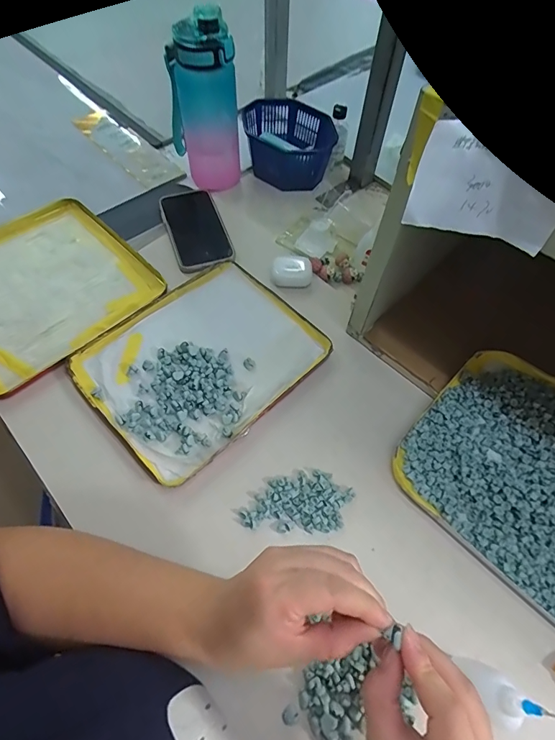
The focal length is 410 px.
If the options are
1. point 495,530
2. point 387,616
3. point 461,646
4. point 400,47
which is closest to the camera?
point 387,616

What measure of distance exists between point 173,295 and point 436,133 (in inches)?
14.17

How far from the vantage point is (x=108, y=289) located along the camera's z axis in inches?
21.00

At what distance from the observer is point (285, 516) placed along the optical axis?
1.294 ft

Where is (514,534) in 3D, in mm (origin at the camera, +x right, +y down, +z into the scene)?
(218, 151, 384)

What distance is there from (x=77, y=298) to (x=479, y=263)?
55.9 centimetres

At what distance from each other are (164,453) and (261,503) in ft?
0.366

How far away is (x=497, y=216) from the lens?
0.949 ft

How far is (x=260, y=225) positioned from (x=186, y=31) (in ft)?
0.903

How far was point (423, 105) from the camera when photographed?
11.11 inches

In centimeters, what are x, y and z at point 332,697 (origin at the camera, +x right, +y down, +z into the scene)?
(4.2, 25.3, 32.3)

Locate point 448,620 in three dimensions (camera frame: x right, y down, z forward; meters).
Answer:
(0.147, 0.215, 0.358)

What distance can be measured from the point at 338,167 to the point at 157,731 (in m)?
0.751

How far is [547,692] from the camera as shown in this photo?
336mm

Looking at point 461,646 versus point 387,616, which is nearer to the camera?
point 387,616

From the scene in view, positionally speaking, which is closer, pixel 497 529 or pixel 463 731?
pixel 463 731

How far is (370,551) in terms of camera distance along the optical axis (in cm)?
38.6

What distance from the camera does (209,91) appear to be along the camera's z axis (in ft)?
1.877

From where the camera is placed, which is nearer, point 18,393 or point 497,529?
point 497,529

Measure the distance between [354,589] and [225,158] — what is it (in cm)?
63.3

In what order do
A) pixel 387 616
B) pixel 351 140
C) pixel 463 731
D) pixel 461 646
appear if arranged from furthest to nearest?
1. pixel 351 140
2. pixel 461 646
3. pixel 387 616
4. pixel 463 731

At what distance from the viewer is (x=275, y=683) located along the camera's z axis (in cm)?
33.1

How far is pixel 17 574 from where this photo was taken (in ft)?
1.033
